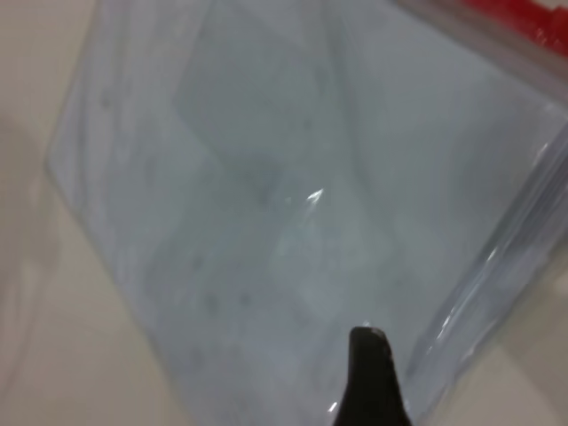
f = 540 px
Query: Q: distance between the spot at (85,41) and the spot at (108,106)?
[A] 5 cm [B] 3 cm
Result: A
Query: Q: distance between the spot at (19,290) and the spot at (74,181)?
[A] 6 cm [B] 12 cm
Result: B
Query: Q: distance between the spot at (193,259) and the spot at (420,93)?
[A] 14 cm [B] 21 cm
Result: A
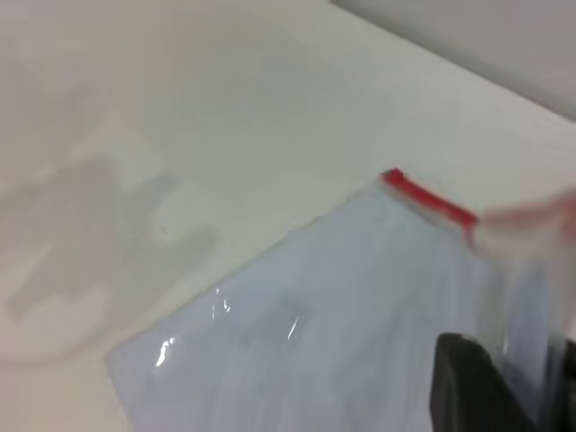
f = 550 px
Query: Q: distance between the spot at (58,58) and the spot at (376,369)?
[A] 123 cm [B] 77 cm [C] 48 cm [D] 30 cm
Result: C
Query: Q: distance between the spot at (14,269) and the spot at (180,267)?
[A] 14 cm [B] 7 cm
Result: A
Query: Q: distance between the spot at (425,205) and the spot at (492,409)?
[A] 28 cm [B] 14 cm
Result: A
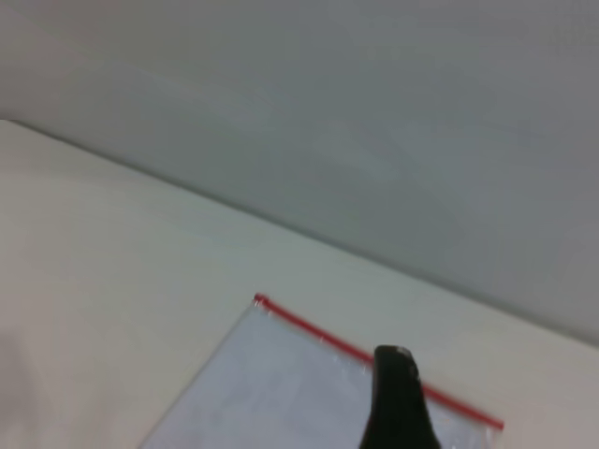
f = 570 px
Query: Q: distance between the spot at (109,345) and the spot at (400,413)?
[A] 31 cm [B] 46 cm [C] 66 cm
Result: C
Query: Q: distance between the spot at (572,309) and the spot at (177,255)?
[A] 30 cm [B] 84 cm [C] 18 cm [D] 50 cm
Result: D
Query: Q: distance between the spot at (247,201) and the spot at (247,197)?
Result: 1 cm
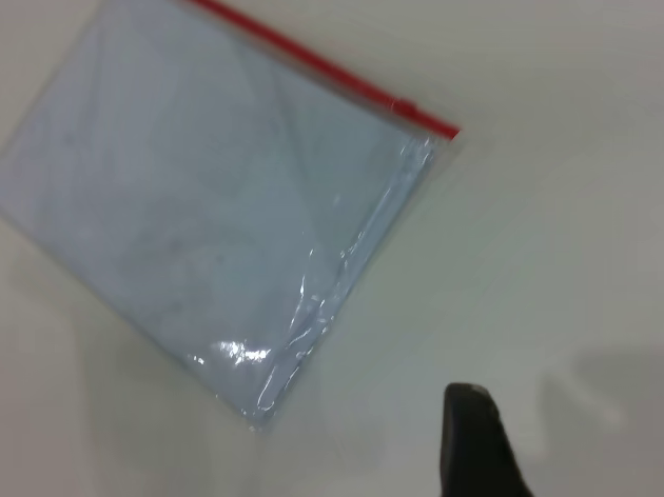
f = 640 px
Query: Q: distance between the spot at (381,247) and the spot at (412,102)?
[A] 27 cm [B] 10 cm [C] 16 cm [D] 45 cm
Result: B
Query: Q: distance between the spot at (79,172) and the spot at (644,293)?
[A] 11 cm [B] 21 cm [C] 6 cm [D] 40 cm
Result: D
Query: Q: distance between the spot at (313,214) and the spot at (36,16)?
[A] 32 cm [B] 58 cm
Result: A
